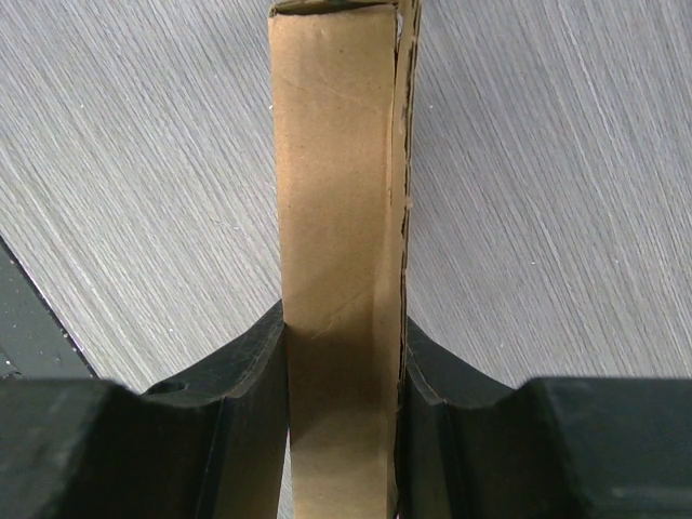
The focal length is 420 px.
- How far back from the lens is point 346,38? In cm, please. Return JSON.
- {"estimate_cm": 9.3}
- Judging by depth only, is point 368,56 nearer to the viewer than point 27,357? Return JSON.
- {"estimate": true}
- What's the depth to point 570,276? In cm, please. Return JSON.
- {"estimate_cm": 24.6}
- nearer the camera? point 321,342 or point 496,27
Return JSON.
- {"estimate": "point 321,342"}
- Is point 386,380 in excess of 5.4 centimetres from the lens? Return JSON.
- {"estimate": true}
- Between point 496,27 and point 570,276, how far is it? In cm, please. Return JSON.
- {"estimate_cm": 14.3}
